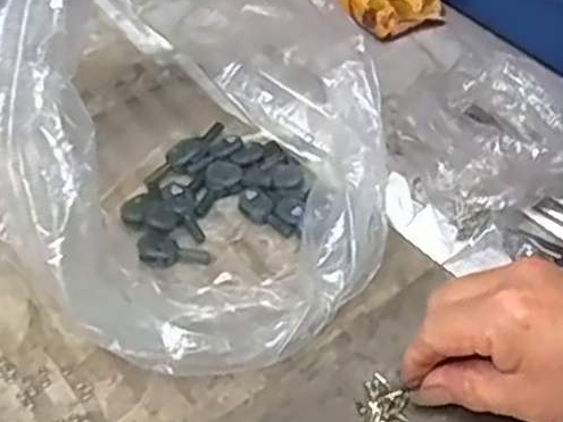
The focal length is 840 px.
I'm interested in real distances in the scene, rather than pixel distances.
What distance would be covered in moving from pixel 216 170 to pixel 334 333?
0.369 ft

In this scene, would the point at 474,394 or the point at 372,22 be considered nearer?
the point at 474,394

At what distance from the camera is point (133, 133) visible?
481mm

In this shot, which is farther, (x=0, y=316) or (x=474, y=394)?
(x=0, y=316)

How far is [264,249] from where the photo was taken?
429 mm

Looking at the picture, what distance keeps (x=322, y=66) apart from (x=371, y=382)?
6.35 inches

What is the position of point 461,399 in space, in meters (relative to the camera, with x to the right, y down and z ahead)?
(0.075, 0.079, 0.344)

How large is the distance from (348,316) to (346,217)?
4.7cm

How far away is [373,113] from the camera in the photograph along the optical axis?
41.0 centimetres

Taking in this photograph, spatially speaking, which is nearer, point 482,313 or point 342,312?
point 482,313

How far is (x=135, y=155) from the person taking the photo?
46.9 cm

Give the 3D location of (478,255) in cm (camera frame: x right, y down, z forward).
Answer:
(10.1, 2.3, 42.2)

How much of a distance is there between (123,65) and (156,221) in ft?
0.435

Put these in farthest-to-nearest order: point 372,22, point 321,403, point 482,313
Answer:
point 372,22, point 321,403, point 482,313

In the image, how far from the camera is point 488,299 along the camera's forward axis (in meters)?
0.316

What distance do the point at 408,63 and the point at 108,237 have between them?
8.99 inches

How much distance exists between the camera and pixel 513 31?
0.519 m

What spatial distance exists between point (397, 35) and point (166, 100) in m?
0.155

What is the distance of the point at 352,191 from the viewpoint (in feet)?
1.318

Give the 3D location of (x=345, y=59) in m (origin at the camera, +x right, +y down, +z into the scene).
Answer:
(0.033, -0.078, 0.426)

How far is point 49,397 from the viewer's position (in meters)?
0.380

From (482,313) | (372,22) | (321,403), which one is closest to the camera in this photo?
(482,313)

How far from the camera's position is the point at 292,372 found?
1.257 ft
